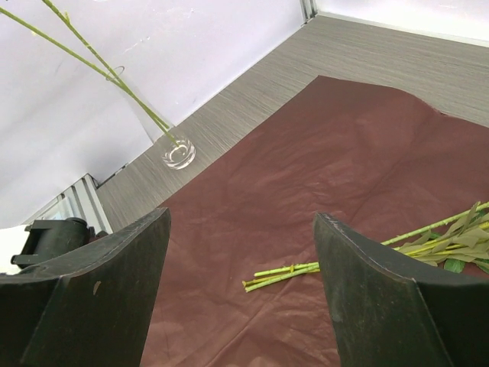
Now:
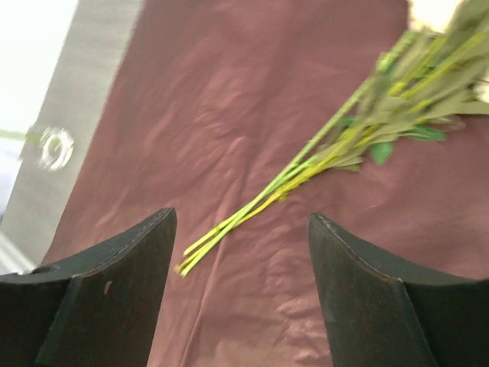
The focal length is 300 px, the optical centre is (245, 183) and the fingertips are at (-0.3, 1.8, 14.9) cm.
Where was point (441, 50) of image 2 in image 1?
out of view
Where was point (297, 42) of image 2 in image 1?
[409, 167]
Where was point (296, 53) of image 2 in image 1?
[406, 174]
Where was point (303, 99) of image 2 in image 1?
[400, 206]
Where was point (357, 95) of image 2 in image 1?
[448, 220]
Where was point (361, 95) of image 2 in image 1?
[452, 222]
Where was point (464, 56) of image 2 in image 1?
out of view
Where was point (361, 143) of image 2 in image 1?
[441, 253]
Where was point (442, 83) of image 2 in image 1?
out of view
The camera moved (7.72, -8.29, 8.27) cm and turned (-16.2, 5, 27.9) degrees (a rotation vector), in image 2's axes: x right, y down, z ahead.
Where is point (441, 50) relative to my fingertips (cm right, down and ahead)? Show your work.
In image 1: out of view, so can't triangulate
Depth ≈ 21.0 cm
Right of the camera ≈ 13.9 cm
Down from the camera ≈ -9.4 cm
Offset = (right, down, depth) - fingertips = (13.9, -9.4, 21.0) - (-0.3, 1.8, 14.9) = (14.2, -11.2, 6.1) cm
Would closing now pinch that exact spot? no
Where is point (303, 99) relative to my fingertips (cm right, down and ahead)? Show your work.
In image 1: (400, 206)
Lens distortion: small
Corrected for the turn = (400, 206) rotated by (16.2, -5, -27.9) degrees = (348, 53)
Parallax in y = 53 - 99 = -46 px
Pixels from centre = 53 - 183 = -130 px
Depth = (focal length * move down - pixels from centre * move ahead) / parallax = (300 * (-8.29) - (-130) * 8.27) / (-46) = (-2487 - (-1075.1)) / (-46) = -1411.9 / (-46) = 30.7 cm
Right of the camera = (x - centre x) * depth / focal length = (303 - 245) * 30.7 / 300 = 5.9 cm
Down from the camera = (y - centre y) * depth / focal length = (99 - 183) * 30.7 / 300 = -8.6 cm
Offset = (right, down, depth) - fingertips = (5.9, -8.6, 30.7) - (-0.3, 1.8, 14.9) = (6.2, -10.4, 15.8) cm
Would closing now pinch that exact spot? no
